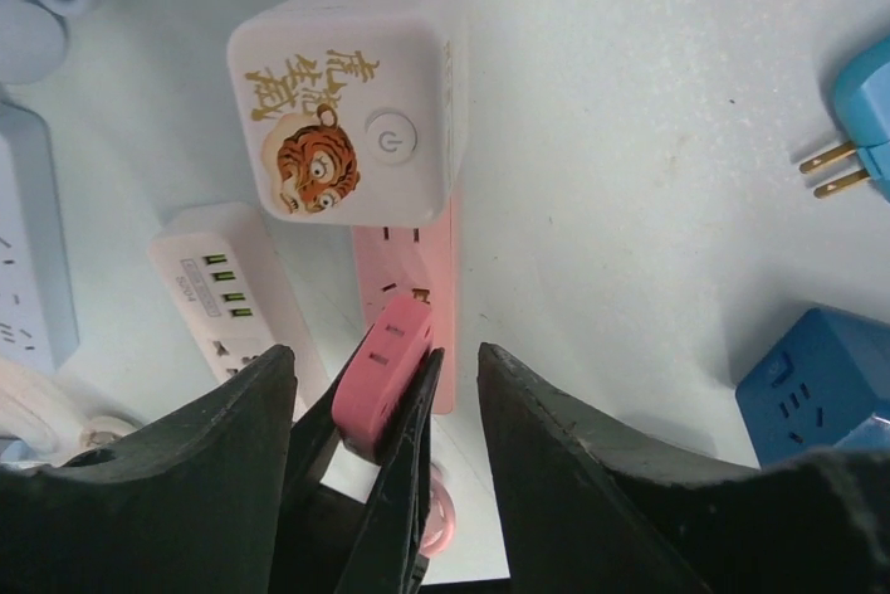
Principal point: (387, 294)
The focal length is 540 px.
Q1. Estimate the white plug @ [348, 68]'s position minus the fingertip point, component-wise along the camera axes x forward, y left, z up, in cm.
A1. (-1.8, 0.9, 7.2)

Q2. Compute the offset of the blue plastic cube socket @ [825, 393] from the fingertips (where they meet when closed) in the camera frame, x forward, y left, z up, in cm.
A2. (5.8, -17.1, -2.1)

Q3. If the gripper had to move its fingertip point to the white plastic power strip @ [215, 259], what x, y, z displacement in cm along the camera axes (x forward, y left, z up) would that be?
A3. (10.6, 8.1, 3.3)

